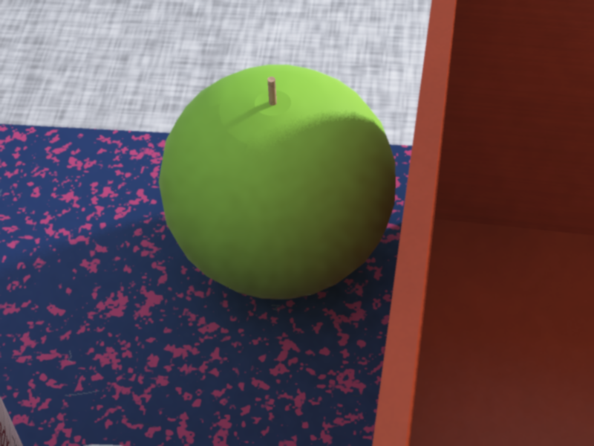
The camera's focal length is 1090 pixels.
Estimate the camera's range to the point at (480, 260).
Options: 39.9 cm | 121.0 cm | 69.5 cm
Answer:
39.9 cm
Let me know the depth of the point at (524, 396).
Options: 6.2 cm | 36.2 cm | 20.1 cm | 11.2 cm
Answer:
36.2 cm
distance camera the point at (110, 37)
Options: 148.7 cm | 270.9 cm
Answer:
148.7 cm
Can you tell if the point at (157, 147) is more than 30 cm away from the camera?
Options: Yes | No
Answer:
Yes
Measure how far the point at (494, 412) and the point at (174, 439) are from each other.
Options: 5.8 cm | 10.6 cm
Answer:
10.6 cm
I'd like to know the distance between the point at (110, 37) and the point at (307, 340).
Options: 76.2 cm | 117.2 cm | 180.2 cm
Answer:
117.2 cm
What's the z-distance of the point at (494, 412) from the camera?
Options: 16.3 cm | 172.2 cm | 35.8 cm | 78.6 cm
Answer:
35.8 cm
